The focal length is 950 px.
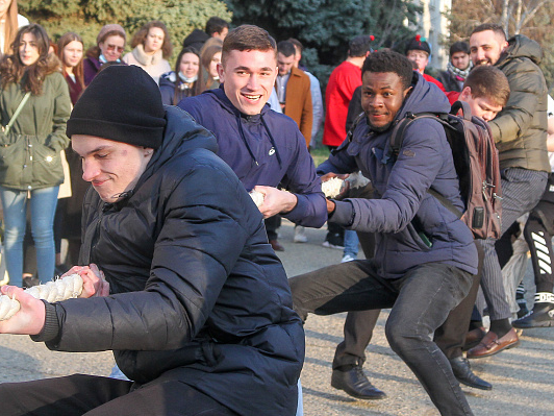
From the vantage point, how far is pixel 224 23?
1006cm

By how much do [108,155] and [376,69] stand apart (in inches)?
86.4

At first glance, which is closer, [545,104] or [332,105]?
[545,104]

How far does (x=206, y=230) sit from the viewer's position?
8.25ft

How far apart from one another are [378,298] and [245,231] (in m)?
2.15

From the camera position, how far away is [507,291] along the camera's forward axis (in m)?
6.99

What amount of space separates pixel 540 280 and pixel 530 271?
8.78 ft

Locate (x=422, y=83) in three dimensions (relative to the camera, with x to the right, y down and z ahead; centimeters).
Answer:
(72, -61, 470)

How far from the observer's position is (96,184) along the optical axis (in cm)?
268

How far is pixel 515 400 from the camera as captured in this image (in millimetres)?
5631

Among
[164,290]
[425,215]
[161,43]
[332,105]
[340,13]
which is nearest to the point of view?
[164,290]

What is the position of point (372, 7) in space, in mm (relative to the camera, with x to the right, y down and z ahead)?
(2516, -5279, 24923)

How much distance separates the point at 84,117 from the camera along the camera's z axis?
2.58 metres

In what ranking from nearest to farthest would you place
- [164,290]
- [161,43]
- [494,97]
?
[164,290], [494,97], [161,43]

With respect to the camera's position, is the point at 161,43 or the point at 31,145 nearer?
the point at 31,145

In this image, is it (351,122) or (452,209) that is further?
(351,122)

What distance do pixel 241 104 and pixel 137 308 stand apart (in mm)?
1978

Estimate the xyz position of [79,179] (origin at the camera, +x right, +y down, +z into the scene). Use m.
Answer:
(-1.59, -0.23, 7.58)

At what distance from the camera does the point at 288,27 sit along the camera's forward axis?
21.8 meters

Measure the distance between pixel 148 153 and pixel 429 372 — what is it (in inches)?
80.3

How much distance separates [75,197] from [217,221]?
505cm

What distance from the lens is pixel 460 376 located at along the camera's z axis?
5.90 m

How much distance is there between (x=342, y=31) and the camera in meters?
22.0
